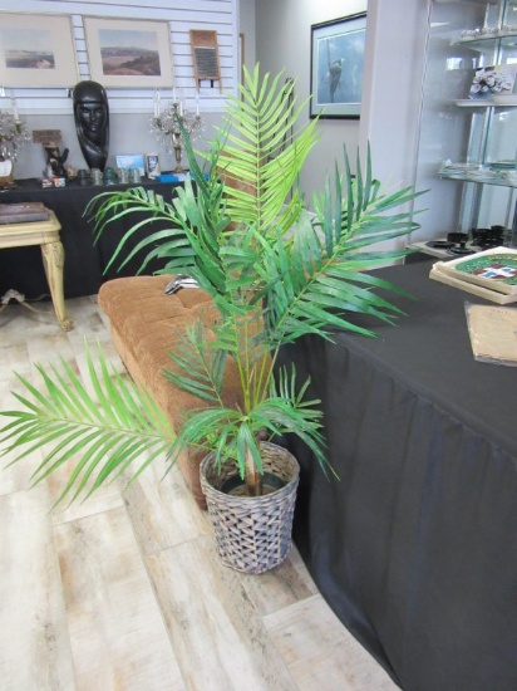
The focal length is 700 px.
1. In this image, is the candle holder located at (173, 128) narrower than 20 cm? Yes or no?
No.
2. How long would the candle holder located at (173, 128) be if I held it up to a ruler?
About 43 cm.
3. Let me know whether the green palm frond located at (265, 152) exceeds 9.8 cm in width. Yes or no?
Yes.
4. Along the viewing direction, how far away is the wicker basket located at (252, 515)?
About 201 cm.
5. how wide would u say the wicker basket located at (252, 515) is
About 24 cm.
